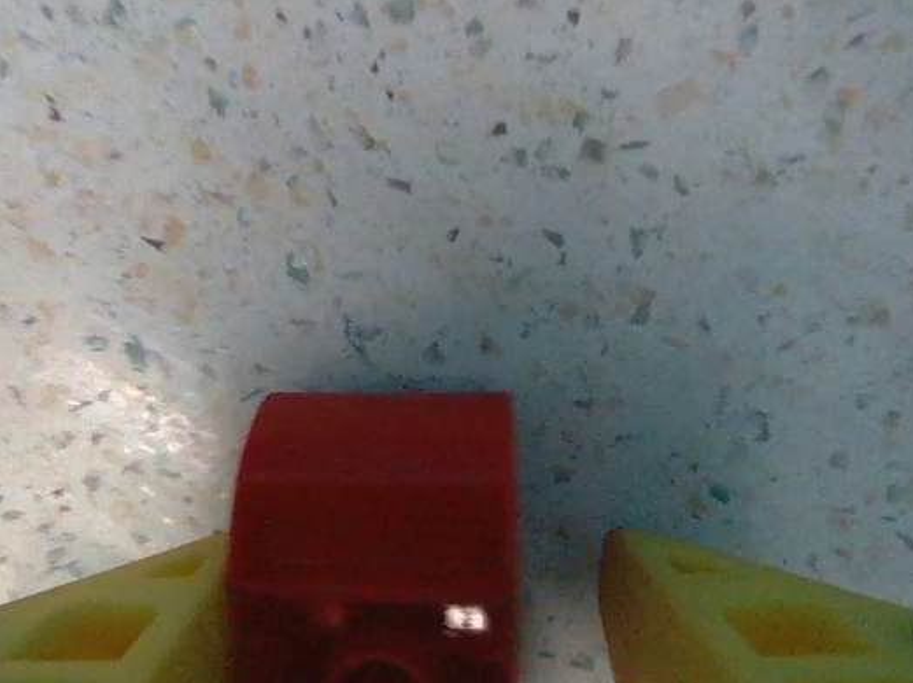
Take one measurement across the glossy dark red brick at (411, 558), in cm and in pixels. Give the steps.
Actual size ≈ 3.2 cm
Endpoints: (228, 558), (517, 558)
Size in pixels = 517 − 228 = 289 px
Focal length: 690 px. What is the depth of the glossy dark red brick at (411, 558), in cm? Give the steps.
Distance = focal length × actual size ÷ size in pixels = 690 × 3.2 ÷ 289 = 7.6 cm
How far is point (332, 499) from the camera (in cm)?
7.5
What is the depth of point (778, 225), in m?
0.083
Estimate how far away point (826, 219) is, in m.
0.083
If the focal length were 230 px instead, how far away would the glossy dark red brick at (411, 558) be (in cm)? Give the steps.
Distance = focal length × actual size ÷ size in pixels = 230 × 3.2 ÷ 289 = 2.5 cm
